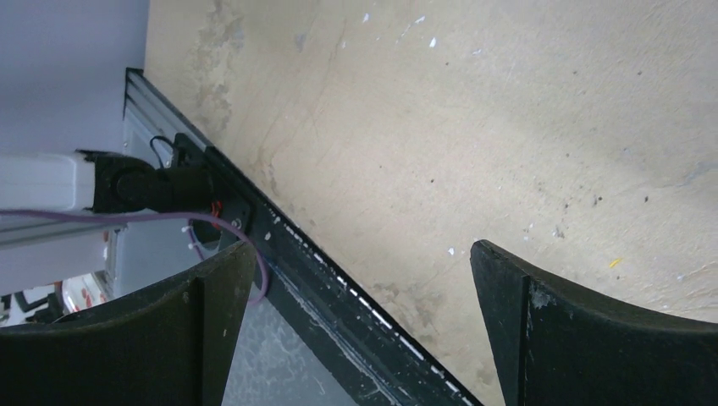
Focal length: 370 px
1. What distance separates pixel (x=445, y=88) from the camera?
11.0 inches.
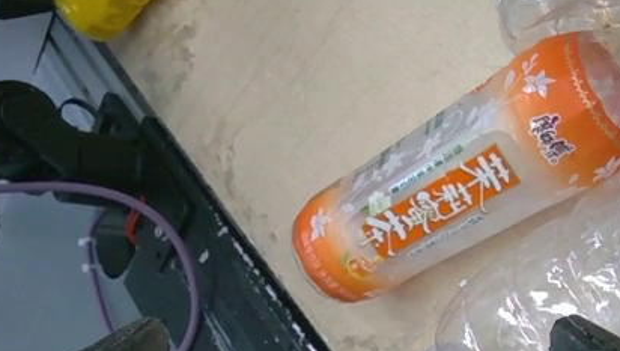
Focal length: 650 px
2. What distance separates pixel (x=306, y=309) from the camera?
16.7 inches.
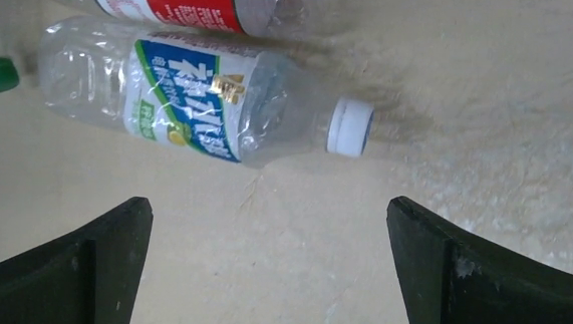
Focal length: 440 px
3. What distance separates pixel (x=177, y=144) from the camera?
9.3 inches.
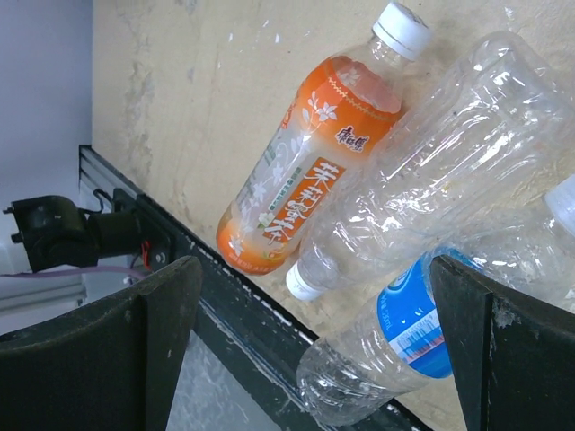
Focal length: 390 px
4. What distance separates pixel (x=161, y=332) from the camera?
4.6 inches.
